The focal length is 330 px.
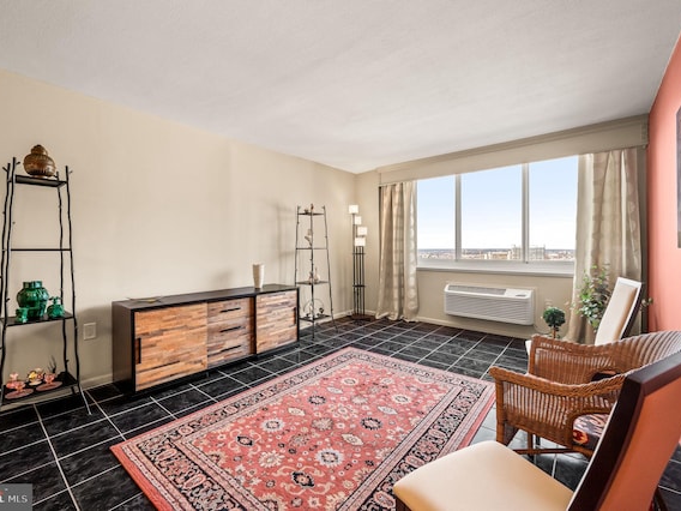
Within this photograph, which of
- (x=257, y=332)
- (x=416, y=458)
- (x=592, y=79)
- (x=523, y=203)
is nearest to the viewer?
(x=416, y=458)

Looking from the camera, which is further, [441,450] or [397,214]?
[397,214]

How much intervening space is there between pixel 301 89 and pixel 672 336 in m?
2.84

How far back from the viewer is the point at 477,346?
155 inches

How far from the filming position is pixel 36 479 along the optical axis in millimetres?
1657

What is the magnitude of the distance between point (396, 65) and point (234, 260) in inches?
106

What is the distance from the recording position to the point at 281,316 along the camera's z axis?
3.78 meters

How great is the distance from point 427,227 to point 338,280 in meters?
1.68

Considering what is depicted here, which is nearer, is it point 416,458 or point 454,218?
point 416,458

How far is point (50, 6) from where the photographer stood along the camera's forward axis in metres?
1.75

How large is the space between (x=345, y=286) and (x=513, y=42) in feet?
13.5

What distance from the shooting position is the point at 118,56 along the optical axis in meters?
2.20

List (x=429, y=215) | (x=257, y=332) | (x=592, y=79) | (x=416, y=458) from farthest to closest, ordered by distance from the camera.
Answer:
(x=429, y=215)
(x=257, y=332)
(x=592, y=79)
(x=416, y=458)

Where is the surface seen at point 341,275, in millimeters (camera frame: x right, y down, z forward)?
(1, 338, 5556)

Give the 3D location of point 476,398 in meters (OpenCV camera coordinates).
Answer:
(1.06, 1.12, 2.58)

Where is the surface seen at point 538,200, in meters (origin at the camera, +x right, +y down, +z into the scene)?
(2.51, -0.69, 4.19)

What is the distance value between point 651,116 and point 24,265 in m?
5.71

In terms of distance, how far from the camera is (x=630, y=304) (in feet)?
7.00

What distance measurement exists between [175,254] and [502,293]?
13.2 ft

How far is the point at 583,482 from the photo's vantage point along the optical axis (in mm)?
794

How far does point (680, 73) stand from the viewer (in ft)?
7.02

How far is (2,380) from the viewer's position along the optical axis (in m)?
2.29

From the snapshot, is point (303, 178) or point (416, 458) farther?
point (303, 178)
